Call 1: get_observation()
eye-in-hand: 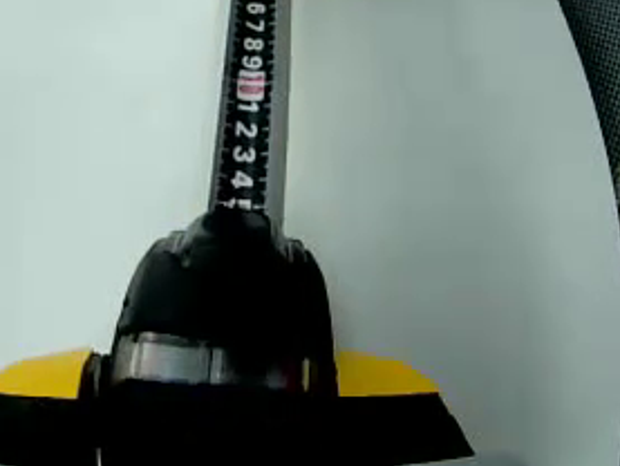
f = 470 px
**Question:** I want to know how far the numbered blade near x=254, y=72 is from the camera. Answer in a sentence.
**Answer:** The distance between the lens and the numbered blade near x=254, y=72 is 19.5 cm.

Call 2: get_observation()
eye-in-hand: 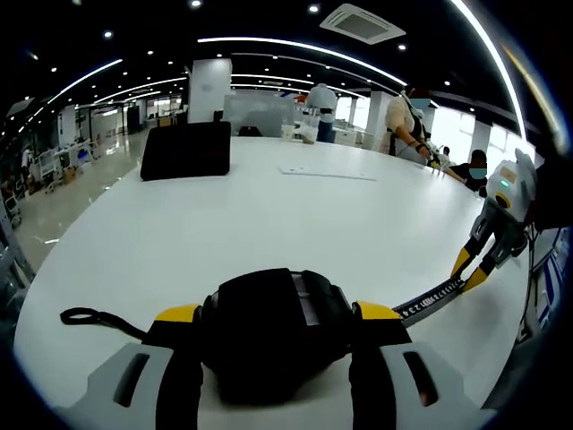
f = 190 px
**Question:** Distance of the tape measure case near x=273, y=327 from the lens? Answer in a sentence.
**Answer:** The depth of the tape measure case near x=273, y=327 is 6.8 cm.

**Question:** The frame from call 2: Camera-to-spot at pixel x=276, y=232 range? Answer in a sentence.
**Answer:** The z-distance from the camera to the spot at pixel x=276, y=232 is 25.4 cm.

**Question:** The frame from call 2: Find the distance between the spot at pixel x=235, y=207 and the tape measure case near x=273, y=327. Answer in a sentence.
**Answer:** The segment joining the spot at pixel x=235, y=207 and the tape measure case near x=273, y=327 has a length of 25.2 cm.

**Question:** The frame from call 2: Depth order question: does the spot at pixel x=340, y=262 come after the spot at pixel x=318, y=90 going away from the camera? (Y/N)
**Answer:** N

